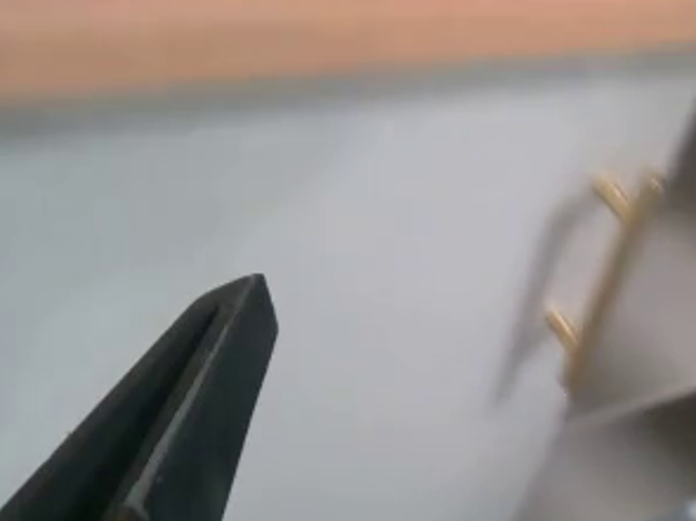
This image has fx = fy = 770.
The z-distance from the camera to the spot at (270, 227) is 29.0 cm.
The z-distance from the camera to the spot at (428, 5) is 23.3 cm.
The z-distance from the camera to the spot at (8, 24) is 20.1 cm.
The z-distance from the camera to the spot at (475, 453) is 49.1 cm.
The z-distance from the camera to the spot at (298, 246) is 30.1 cm.
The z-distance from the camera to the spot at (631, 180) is 34.5 cm.
